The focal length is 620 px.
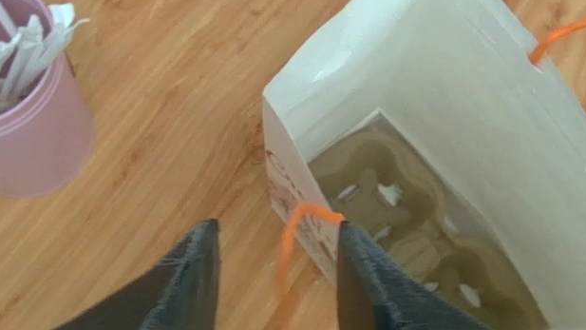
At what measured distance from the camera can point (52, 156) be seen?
0.445m

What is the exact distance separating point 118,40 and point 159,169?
4.94 inches

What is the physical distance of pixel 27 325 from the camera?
1.525ft

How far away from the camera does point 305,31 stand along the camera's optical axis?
1.900ft

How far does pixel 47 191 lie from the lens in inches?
19.41

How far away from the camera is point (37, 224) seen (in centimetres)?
48.8

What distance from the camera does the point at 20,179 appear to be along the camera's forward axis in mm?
449

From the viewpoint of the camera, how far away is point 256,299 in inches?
19.69

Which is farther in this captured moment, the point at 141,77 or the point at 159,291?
the point at 141,77

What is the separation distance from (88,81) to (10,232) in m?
0.142

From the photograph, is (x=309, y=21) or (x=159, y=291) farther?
(x=309, y=21)

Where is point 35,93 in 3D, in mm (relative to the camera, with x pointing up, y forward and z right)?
(42, 361, -153)

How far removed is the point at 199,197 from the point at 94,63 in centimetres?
15.1

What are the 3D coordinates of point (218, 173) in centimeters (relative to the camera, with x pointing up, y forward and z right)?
(-0.7, 52.5, -6.3)

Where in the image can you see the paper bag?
(463,85)

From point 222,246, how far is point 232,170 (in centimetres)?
6.6

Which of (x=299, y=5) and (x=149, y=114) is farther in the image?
(x=299, y=5)

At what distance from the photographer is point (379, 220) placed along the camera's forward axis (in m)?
0.469
